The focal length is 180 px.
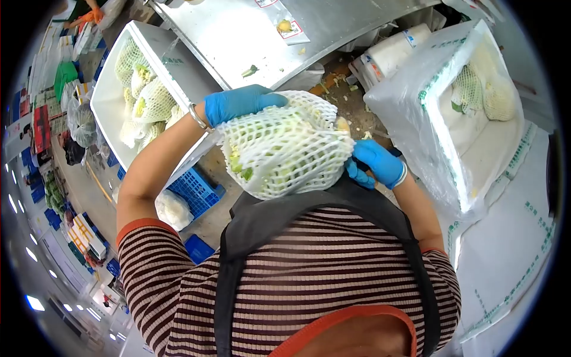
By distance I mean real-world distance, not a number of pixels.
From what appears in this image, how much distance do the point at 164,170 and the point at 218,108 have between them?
5.20 inches

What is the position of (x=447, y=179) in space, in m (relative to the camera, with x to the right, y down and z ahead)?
(0.456, 0.007, 0.349)

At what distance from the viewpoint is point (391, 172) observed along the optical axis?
0.29 meters

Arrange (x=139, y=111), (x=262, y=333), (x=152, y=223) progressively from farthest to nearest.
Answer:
(x=139, y=111)
(x=152, y=223)
(x=262, y=333)

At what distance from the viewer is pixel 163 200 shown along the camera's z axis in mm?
1334

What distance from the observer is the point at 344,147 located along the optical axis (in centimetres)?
23.5

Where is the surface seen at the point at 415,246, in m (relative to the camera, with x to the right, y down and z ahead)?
(0.166, 0.086, 0.170)

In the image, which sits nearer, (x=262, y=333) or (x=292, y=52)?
(x=262, y=333)

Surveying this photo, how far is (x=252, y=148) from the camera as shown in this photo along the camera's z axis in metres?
0.24

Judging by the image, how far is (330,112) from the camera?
0.31 meters

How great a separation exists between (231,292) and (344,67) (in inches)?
57.06

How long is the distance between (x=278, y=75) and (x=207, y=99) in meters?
0.36

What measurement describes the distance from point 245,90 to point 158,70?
0.36 m

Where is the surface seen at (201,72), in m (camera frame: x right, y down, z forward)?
(-0.281, -0.361, 0.517)

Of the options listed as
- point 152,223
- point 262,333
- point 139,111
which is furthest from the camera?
point 139,111

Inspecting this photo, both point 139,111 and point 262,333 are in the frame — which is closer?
point 262,333

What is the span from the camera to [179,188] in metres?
1.56

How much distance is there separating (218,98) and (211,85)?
14.62 inches

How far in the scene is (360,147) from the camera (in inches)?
11.06

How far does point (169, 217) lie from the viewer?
4.444 feet

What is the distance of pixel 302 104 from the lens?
306mm

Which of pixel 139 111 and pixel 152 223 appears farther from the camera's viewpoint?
pixel 139 111

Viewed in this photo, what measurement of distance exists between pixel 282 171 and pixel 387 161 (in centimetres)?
19.1
